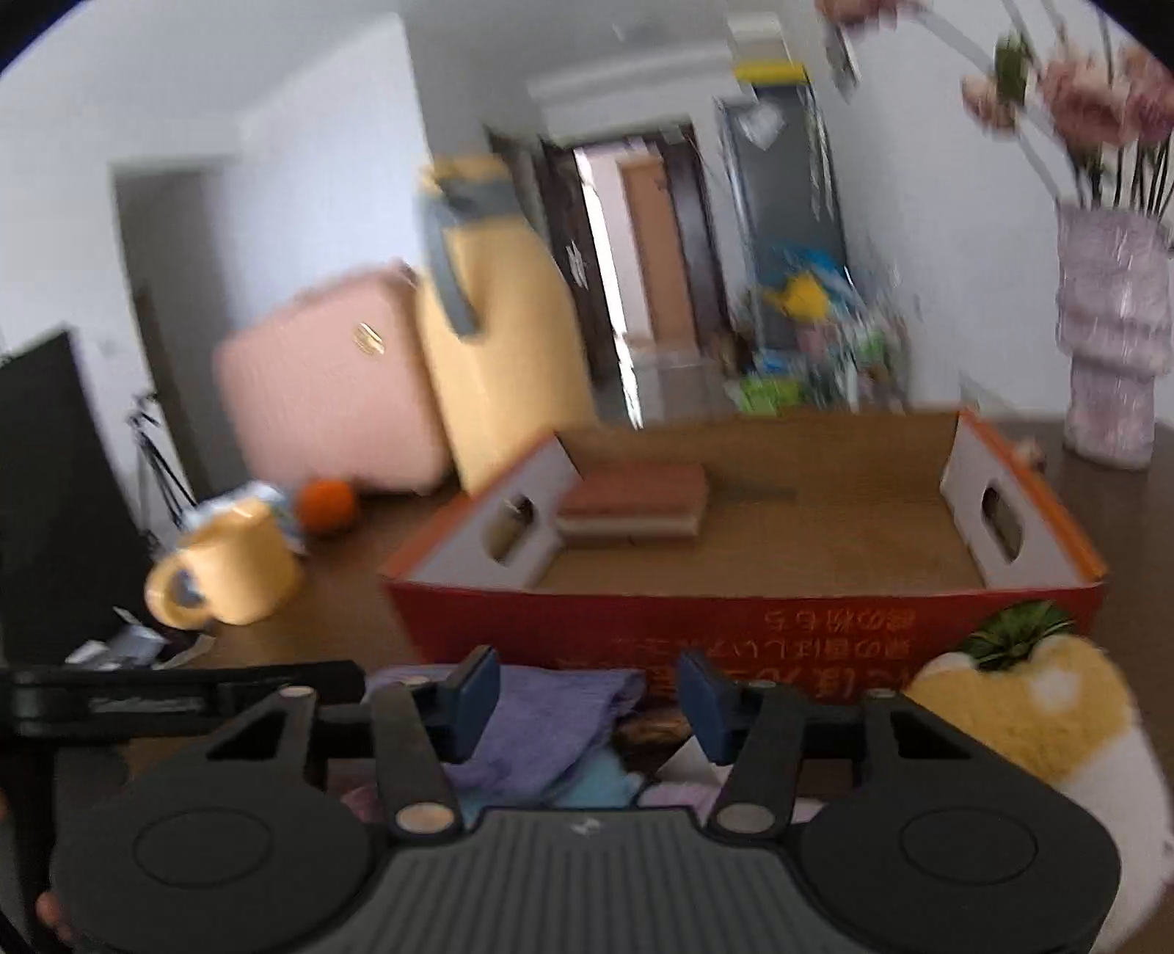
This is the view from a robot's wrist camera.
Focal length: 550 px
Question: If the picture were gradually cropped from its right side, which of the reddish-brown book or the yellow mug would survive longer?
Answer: The yellow mug.

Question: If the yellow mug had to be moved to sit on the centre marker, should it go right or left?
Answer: Right.

